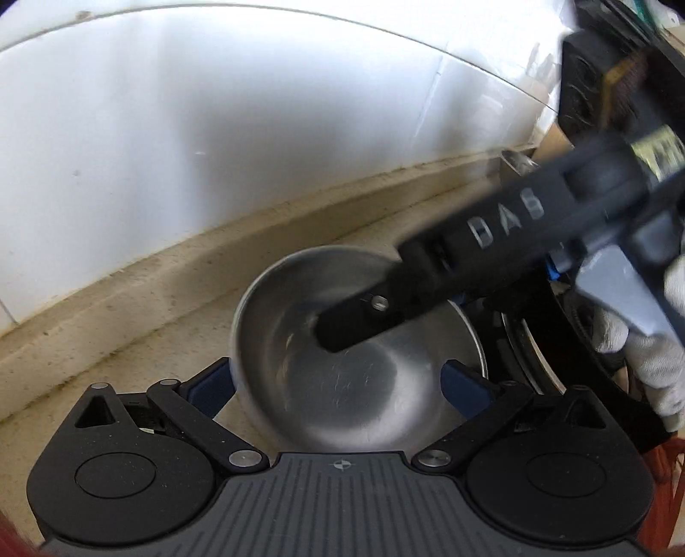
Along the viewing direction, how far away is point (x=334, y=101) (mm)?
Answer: The depth is 153 millimetres.
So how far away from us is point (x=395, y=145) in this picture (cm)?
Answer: Approximately 21.6 centimetres.
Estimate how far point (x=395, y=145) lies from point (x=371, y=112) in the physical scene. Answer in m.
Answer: It's about 0.044 metres.
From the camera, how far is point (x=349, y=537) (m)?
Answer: Point (x=349, y=537) sits about 0.040 metres away.
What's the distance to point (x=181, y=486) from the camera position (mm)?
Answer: It's about 47 millimetres away.
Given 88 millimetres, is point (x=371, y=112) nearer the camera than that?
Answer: No
